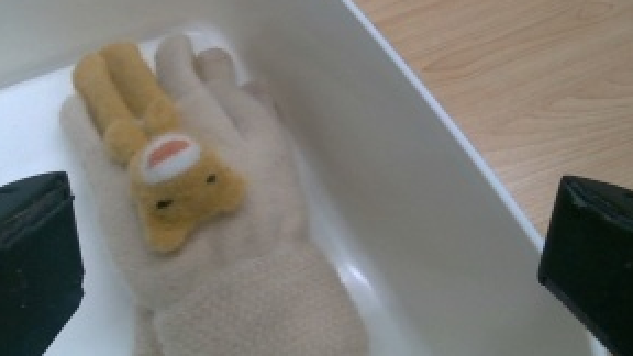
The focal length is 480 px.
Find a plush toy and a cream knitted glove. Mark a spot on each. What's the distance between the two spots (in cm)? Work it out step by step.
Plush toy: at (187, 187), depth ≈ 16.5 cm
Cream knitted glove: at (258, 326), depth ≈ 16.7 cm
Difference across the image ≈ 5.4 cm
Depth difference = 16.7 - 16.5 = 0.2 cm
Straight-line distance = √(difference across the image² + depth difference²) = √(5.4² + 0.2²) = 5.4 cm
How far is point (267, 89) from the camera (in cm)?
25.1
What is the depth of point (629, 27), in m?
0.317
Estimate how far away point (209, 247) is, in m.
0.172
